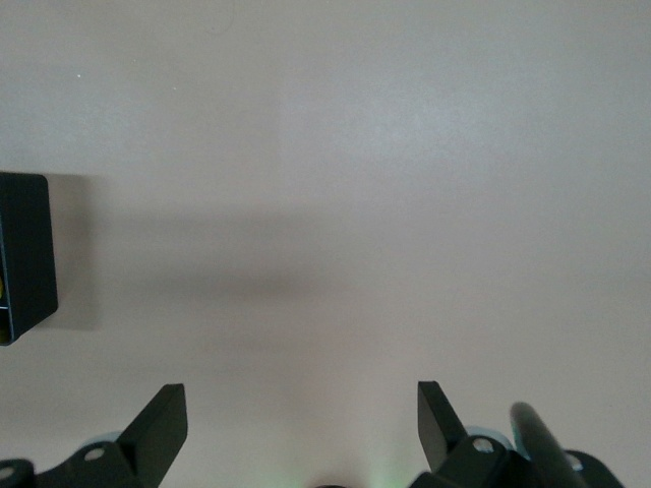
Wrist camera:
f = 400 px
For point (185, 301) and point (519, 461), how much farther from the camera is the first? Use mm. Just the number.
523
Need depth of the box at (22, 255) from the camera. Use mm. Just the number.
540
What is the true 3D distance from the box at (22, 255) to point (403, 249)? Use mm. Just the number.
540
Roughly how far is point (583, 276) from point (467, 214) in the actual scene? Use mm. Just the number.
206
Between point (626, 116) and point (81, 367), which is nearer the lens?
point (626, 116)
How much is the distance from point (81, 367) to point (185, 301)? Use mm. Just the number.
223
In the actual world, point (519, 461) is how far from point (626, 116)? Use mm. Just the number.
622
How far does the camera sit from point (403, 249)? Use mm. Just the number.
598
